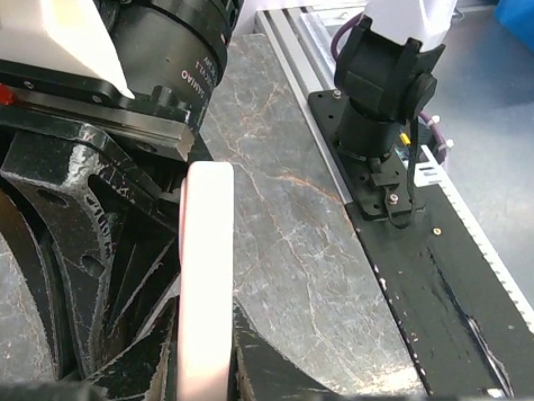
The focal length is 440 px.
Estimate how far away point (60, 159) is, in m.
0.10
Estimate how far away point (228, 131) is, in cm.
53.0
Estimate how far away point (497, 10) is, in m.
0.66
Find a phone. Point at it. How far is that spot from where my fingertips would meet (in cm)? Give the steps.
Where the fingertips would meet: pixel (205, 308), depth ≈ 14.9 cm
Phone: pixel (206, 251), depth ≈ 10.4 cm
Forward = object depth - fingertip depth = 10.4 - 14.9 = -4.5 cm
Right of the fingertips ≈ 0.1 cm
Down from the fingertips ≈ -1.9 cm
Total distance = √(forward² + right² + down²) = √((-4.5)² + 0.1² + (-1.9)²) = 4.9 cm
